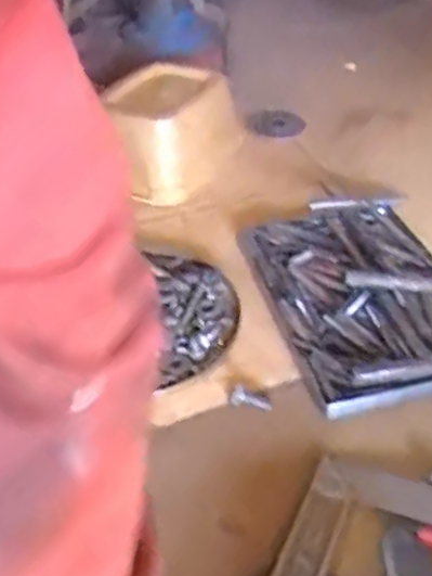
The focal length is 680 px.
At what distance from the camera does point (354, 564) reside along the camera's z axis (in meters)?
0.434

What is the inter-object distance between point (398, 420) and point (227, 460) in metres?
0.133

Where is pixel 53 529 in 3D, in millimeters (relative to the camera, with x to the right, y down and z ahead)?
(-65, 97, 275)

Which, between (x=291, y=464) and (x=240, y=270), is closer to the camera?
(x=291, y=464)

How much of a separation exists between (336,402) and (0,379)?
0.943 feet

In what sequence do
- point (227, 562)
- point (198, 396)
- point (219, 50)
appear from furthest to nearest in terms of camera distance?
point (219, 50), point (198, 396), point (227, 562)

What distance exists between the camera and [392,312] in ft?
1.886

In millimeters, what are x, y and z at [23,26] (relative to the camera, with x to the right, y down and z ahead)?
(-62, -85, 221)

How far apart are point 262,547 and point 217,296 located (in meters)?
0.232

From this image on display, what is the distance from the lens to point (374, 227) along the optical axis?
26.50 inches

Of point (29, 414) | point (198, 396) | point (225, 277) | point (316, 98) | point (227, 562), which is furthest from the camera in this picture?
point (316, 98)

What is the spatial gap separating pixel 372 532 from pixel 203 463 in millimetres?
130

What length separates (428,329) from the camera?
1.852ft

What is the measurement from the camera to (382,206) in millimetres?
689

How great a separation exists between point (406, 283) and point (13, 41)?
17.66 inches

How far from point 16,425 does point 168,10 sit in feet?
2.585

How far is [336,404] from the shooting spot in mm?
502

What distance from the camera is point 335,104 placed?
1.069 m

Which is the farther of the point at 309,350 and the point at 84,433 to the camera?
the point at 309,350

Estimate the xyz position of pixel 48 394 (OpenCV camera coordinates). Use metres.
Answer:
(-0.068, 0.043, 0.278)

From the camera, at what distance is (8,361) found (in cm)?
27.9

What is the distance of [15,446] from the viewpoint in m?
0.278

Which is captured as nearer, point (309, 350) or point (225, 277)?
point (309, 350)
